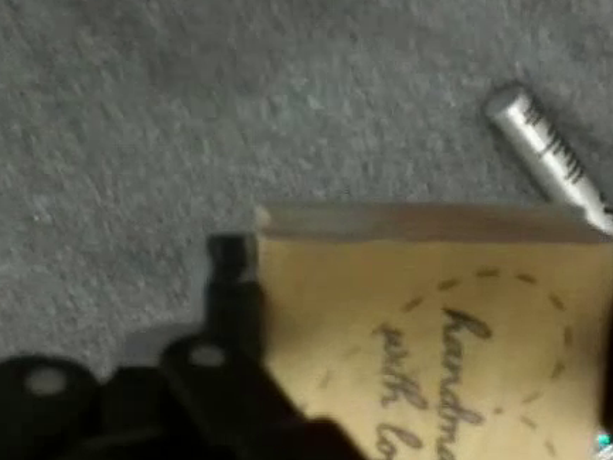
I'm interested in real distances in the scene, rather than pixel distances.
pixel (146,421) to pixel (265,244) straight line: 0.037 meters
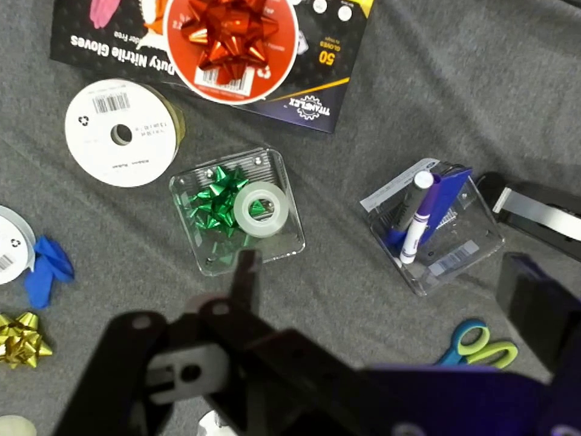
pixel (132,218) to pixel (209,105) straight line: 0.145 meters
